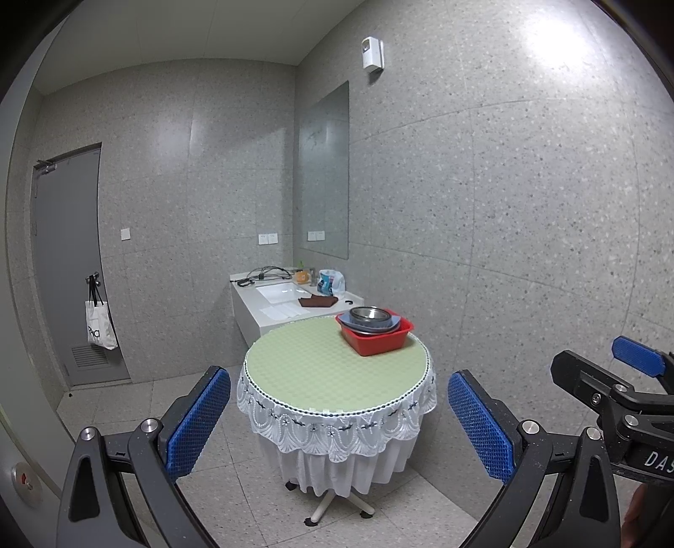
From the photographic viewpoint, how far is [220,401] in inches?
3.98

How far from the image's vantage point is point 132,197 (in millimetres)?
1516

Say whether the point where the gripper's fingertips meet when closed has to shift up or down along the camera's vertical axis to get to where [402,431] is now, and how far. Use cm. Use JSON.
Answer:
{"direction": "down", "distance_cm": 34.2}

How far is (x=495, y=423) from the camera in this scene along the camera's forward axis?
0.072 metres

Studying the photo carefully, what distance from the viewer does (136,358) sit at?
1.805 metres

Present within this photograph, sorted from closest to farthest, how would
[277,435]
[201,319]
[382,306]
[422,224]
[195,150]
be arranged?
[277,435]
[422,224]
[382,306]
[195,150]
[201,319]

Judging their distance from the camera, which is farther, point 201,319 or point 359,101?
point 201,319

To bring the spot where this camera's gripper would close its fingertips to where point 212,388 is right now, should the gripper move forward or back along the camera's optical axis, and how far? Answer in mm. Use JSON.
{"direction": "back", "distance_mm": 34}

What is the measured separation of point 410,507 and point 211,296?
84.04 inches

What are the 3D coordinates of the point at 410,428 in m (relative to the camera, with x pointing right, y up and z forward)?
(0.199, -0.366, 0.616)

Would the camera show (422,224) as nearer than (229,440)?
Yes

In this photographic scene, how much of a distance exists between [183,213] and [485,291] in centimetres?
210.7

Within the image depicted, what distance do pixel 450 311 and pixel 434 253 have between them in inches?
9.58

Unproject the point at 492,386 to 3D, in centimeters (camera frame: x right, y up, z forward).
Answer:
(58.7, -35.4, 80.9)

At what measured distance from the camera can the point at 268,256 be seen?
225.8cm

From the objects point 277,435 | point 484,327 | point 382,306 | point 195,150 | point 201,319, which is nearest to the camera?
point 277,435

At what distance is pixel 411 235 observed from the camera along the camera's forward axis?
1.095 metres

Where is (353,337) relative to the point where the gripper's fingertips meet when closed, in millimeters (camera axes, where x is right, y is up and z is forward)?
(53, -105, 662)

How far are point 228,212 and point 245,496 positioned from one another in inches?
80.76

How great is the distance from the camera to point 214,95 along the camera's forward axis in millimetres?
1594

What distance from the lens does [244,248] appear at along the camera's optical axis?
2129 mm

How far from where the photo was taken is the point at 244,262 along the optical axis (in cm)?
215.8

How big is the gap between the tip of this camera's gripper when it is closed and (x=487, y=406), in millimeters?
77

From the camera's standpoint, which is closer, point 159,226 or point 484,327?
point 484,327

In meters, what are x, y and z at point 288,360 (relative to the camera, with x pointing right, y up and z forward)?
(-0.150, -0.215, 0.793)

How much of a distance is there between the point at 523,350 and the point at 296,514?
4.153ft

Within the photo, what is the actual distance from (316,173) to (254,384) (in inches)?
61.63
